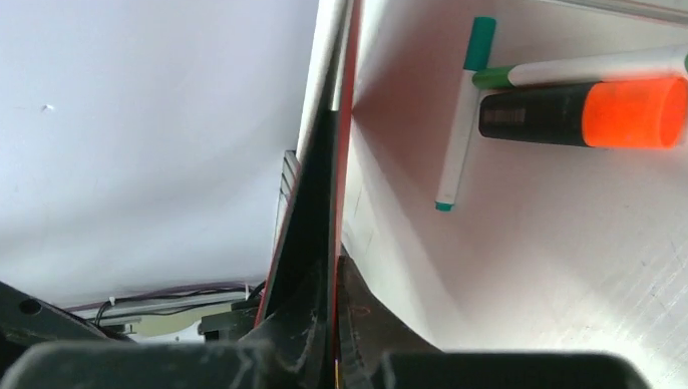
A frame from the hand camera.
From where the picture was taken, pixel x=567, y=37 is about 20.9 centimeters away.
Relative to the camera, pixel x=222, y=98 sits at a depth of 59.5 centimeters.
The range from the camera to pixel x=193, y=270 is 75.9 centimeters.
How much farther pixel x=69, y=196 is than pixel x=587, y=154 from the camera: 39.8 centimeters.
